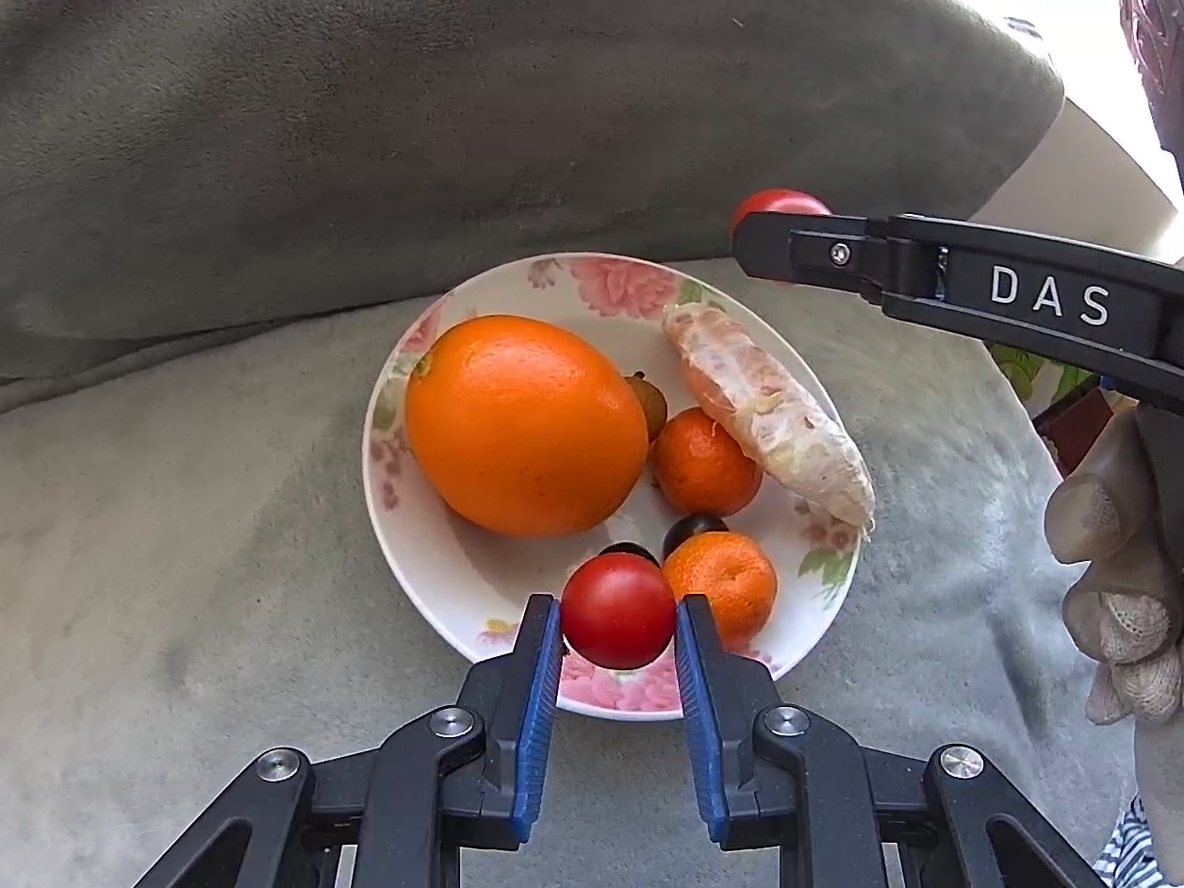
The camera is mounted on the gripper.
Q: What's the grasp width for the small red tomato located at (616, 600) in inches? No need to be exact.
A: 1 inch.
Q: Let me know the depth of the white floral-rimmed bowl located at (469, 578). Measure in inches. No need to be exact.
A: 7 inches.
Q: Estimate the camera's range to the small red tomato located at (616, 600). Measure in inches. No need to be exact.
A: 4 inches.
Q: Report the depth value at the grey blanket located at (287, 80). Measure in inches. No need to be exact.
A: 4 inches.
